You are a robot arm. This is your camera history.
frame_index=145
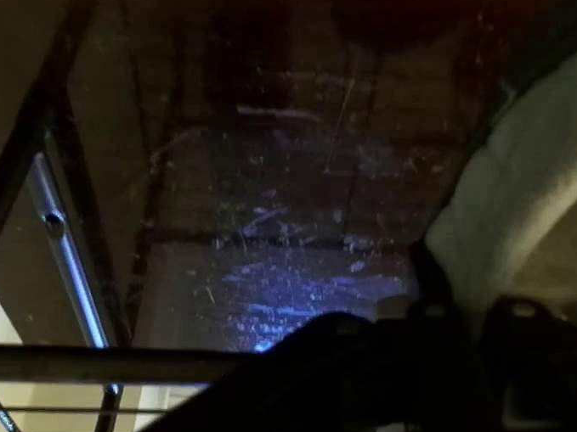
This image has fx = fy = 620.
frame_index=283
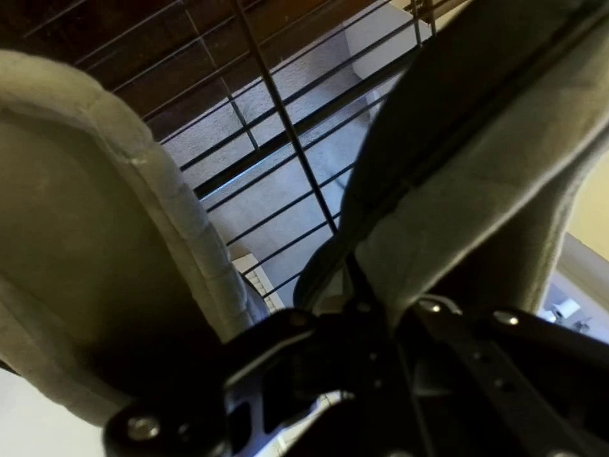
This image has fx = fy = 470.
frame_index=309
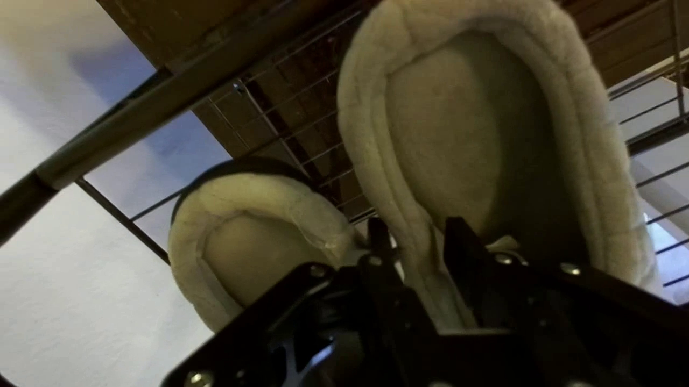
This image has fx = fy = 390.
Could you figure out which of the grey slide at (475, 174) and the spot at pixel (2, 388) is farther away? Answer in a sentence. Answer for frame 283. The more distant is the spot at pixel (2, 388).
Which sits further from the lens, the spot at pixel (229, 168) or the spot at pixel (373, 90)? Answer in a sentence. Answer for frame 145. I'd go with the spot at pixel (229, 168).
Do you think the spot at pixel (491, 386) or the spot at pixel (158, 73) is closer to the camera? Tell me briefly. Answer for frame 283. the spot at pixel (491, 386)
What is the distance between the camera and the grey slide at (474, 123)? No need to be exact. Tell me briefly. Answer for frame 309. Somewhere near 6 in.
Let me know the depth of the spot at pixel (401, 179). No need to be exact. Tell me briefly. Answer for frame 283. Looks like 5 in.
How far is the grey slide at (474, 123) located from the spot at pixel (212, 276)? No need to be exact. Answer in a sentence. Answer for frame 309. It comes to 5 in.
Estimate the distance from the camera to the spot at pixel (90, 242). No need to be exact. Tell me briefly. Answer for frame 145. Roughly 17 in.
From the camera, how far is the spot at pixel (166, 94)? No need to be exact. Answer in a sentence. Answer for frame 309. Its depth is about 7 in.
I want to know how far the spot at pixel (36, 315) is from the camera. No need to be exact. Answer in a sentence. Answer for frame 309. The camera is 19 in from the spot at pixel (36, 315).
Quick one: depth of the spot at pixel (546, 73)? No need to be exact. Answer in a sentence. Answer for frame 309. It's about 5 in away.
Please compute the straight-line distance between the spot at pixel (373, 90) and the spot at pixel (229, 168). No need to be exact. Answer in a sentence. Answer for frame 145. I'd say 4 in.
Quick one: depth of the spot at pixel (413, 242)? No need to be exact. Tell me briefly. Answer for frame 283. 5 in or so.
